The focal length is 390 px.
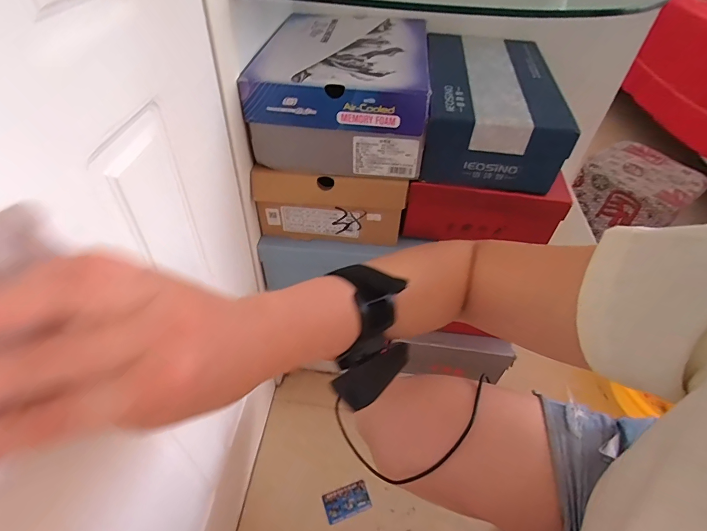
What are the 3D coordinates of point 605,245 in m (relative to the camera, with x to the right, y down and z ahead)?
(0.165, -0.013, 0.258)

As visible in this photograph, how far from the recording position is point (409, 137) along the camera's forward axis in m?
0.489

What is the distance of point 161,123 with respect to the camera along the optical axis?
33.2 cm

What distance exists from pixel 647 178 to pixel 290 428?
1177 mm

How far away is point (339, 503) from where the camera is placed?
2.490 ft

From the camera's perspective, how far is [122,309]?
0.534 ft

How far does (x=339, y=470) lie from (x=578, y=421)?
18.39 inches

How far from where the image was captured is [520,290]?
32.0 centimetres

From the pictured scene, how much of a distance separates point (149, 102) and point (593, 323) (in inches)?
14.37

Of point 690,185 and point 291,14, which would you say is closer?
point 291,14

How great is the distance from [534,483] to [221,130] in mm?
588

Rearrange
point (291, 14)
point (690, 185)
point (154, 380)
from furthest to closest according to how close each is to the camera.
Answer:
point (690, 185) → point (291, 14) → point (154, 380)

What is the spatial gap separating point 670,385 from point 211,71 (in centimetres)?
46.7

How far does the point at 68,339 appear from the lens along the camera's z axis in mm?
148

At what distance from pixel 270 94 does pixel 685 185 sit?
125.3 cm

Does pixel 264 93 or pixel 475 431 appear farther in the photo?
pixel 475 431

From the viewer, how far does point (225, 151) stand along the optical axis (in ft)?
1.551

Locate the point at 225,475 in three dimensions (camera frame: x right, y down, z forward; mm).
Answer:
(-236, 388, 728)

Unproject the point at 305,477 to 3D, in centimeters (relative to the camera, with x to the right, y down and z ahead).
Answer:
(-9.4, 41.6, 77.3)

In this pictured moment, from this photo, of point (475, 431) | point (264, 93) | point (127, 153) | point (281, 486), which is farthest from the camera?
point (281, 486)

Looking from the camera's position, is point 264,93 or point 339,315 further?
point 264,93

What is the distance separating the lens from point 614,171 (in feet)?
3.777

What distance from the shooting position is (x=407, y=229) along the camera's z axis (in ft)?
2.016
